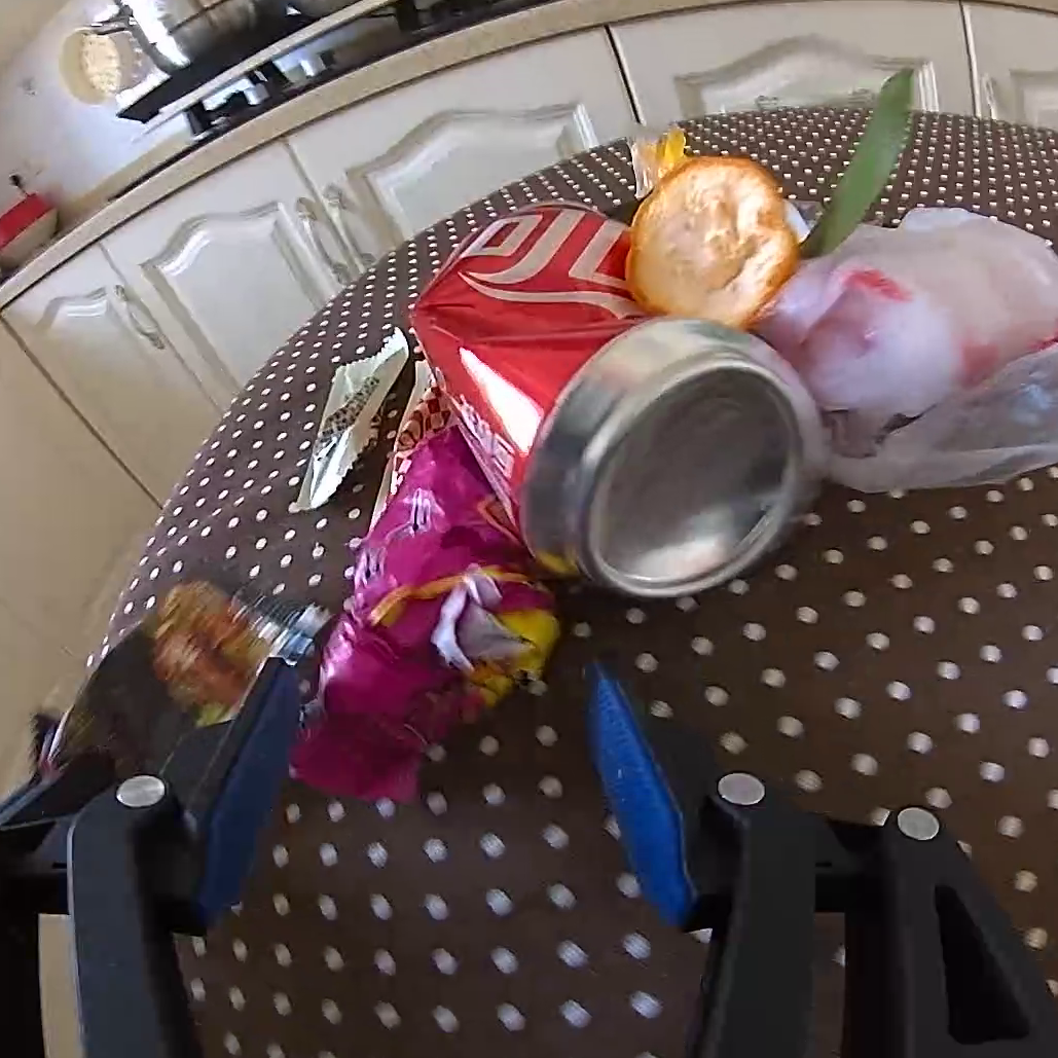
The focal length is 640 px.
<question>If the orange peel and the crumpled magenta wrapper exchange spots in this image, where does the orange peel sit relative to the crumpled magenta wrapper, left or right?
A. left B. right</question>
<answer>A</answer>
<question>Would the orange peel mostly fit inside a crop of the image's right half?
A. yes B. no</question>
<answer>A</answer>
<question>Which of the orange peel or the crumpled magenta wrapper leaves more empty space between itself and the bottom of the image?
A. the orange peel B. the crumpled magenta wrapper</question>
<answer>A</answer>
